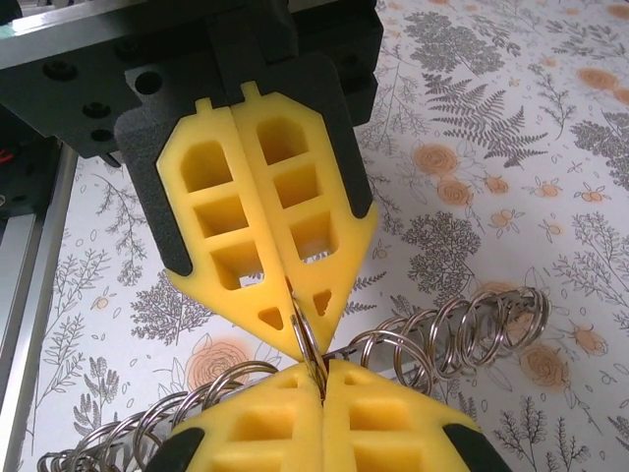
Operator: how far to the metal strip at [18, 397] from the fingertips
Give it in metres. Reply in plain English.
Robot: Straight-line range from the fingertips to the metal strip at [18, 397]: 0.239 meters.
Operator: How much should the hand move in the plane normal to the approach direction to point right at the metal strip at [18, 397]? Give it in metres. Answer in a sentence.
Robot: In the gripper frame, pointing the fingers straight at the metal strip at [18, 397] calls for a shift of 0.183 meters left and 0.116 meters down.
